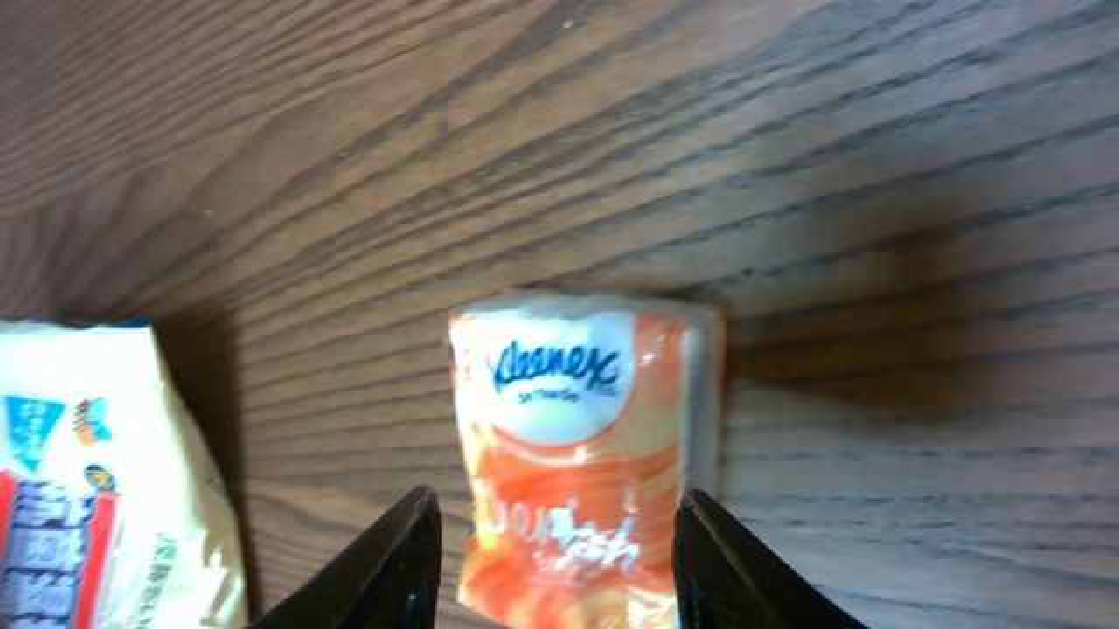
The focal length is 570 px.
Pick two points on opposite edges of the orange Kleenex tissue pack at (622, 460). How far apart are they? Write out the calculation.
Real size ≈ 5.2 cm
Endpoints: (465, 460), (715, 460)
Apparent size = 715 − 465 = 250 px
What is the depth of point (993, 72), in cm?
9.0
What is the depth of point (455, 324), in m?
0.116
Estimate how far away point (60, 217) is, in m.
0.239
